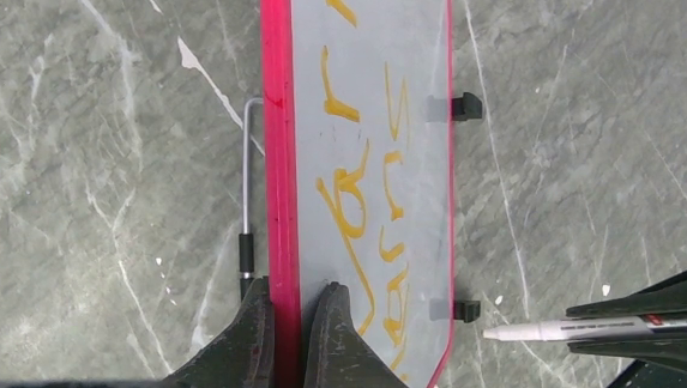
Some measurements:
Q: Quick check: how far is point [72, 225] from point [103, 180] (inches)? Return JSON.
A: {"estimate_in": 1.4}
Q: Checking: how far is point [525, 352] from my camera right now (inches)? Return JSON.
A: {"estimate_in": 16.7}
Q: Looking at this photo, is point [275, 162] or point [580, 252] farther from where the picture was taken? Return JSON.
A: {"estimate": "point [580, 252]"}
Q: Camera-wise, point [72, 225] or point [320, 104], which is closer? Return JSON.
A: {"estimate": "point [320, 104]"}
Q: Of point [103, 180] and point [494, 292], which is a longer way from the camera? Return JSON.
A: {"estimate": "point [494, 292]"}
Q: In the actual world, point [494, 292] is how far from point [275, 162] (inches)? Return JSON.
A: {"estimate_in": 13.3}
